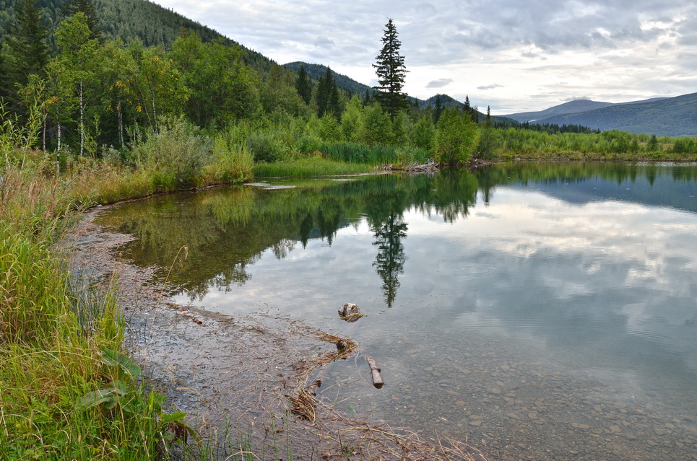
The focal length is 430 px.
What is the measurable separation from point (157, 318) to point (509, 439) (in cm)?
418

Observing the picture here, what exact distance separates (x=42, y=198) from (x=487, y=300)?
19.8 feet

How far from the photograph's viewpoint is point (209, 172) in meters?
21.2

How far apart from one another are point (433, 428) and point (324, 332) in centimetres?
204

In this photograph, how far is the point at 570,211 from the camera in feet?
51.0

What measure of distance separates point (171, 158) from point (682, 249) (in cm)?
1764

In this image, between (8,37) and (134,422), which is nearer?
(134,422)

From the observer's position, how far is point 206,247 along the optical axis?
30.3 feet

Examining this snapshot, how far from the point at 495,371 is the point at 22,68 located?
55.4m

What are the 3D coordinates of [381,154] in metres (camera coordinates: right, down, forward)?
(2.99, -6.88, 38.59)

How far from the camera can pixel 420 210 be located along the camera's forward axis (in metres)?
15.5

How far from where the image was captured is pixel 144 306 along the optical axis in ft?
18.5

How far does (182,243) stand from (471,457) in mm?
8100

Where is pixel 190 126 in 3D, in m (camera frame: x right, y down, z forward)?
(-8.74, -5.75, 23.72)

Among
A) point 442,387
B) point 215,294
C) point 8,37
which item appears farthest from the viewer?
point 8,37

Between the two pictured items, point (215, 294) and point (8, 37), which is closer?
point (215, 294)

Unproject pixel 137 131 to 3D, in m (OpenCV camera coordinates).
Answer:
(-12.64, -5.93, 25.73)

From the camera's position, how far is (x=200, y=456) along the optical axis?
288 cm

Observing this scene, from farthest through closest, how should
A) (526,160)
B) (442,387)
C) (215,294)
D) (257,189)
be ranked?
(526,160), (257,189), (215,294), (442,387)

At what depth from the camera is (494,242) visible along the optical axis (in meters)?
10.3

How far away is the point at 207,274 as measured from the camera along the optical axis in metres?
7.37

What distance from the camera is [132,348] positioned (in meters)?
4.27

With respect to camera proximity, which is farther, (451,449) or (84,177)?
(84,177)
